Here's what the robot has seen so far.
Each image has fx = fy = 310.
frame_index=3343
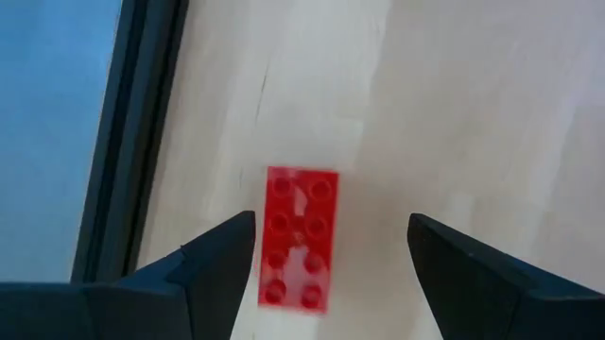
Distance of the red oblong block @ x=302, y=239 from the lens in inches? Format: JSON {"result_in": 5.2}
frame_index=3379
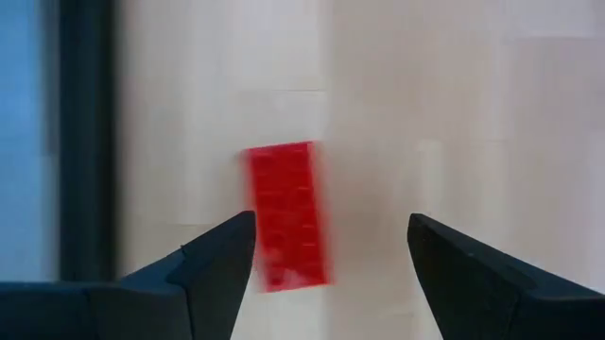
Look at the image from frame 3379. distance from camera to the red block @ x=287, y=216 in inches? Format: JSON {"result_in": 5.2}
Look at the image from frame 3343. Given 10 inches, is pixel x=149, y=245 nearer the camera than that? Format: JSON {"result": true}
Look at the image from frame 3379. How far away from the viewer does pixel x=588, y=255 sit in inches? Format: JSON {"result_in": 6.1}
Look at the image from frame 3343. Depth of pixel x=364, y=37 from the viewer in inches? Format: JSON {"result_in": 5.8}
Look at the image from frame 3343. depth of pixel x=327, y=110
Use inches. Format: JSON {"result_in": 5.9}
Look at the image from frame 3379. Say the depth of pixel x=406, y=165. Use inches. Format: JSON {"result_in": 6.0}
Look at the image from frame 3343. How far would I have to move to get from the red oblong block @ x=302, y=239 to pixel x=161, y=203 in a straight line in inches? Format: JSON {"result_in": 3.1}
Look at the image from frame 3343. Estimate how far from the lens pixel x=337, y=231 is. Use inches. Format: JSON {"result_in": 5.9}
